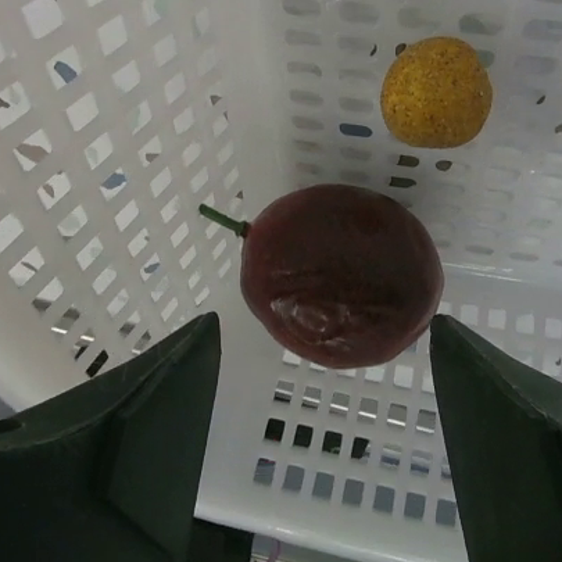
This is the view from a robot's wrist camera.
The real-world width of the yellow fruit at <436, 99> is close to 2.7 cm.
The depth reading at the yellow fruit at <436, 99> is 13.3 cm.
